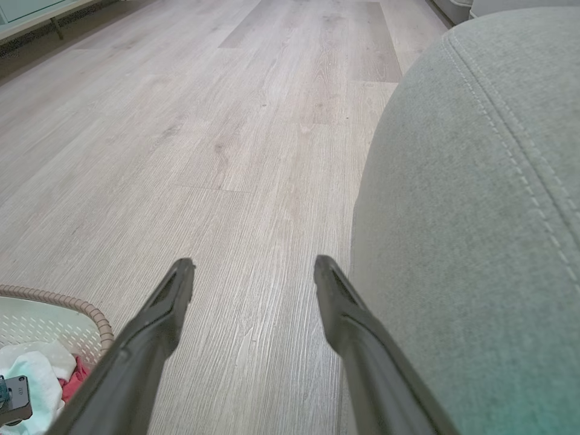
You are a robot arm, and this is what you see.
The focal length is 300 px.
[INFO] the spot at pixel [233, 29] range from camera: 146.2 cm
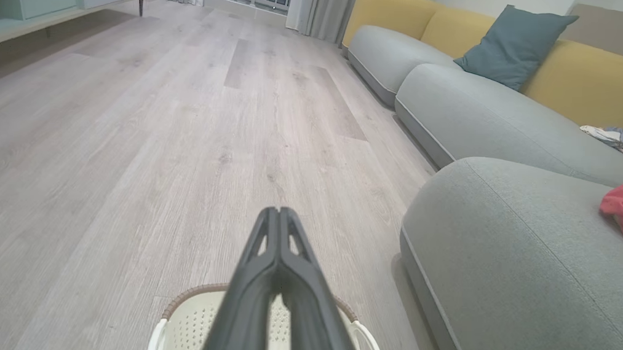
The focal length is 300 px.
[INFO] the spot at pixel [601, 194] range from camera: 61.3 cm
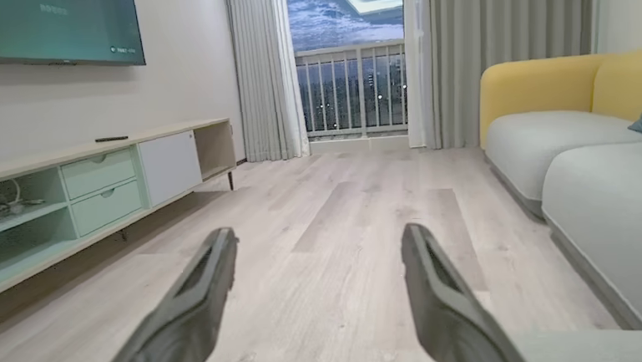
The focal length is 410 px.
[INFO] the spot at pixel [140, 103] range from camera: 246.6 cm
